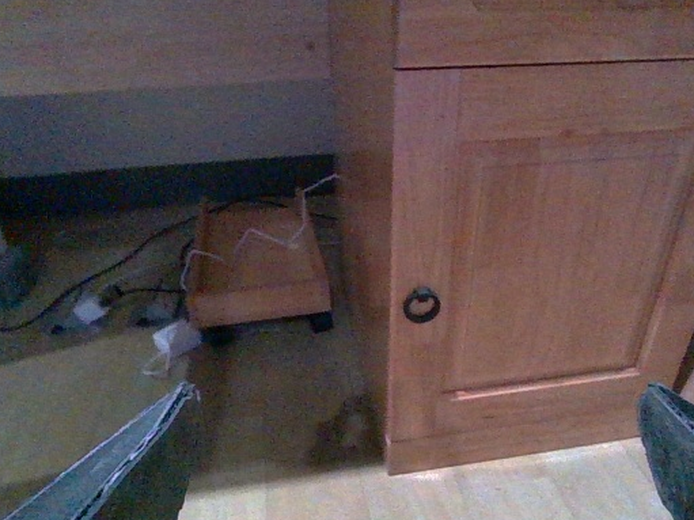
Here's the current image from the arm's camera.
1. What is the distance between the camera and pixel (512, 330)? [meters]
About 0.622 meters.
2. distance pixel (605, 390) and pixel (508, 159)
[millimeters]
It's about 359 millimeters.
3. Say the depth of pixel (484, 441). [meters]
Close to 0.678 meters.
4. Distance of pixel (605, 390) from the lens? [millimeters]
Close to 678 millimeters.
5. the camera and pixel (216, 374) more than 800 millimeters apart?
Yes
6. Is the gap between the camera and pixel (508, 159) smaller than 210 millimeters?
No
